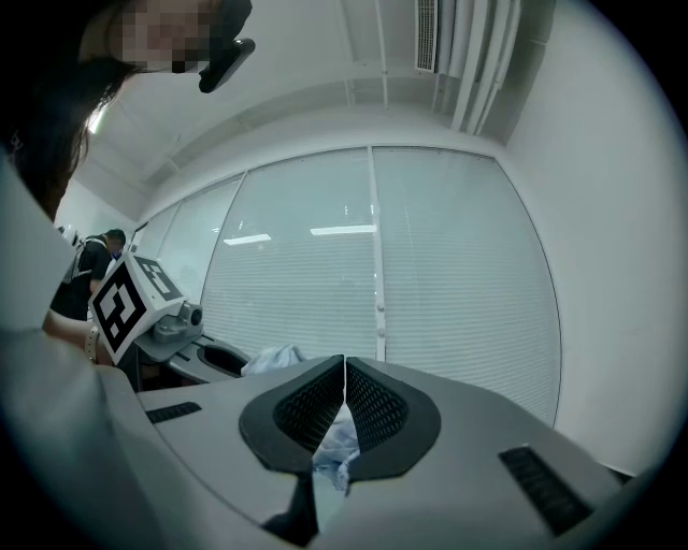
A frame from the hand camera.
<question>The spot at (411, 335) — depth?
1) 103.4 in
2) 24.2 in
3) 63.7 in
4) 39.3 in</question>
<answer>2) 24.2 in</answer>
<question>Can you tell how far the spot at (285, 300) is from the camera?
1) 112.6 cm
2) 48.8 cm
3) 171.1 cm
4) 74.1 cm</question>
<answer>4) 74.1 cm</answer>
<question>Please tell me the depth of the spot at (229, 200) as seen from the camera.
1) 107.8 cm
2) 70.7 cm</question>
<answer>1) 107.8 cm</answer>
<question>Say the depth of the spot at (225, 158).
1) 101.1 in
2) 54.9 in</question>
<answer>2) 54.9 in</answer>
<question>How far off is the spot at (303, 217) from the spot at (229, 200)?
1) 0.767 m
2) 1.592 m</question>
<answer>1) 0.767 m</answer>
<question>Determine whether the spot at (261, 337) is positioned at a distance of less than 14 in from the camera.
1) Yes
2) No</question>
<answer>2) No</answer>
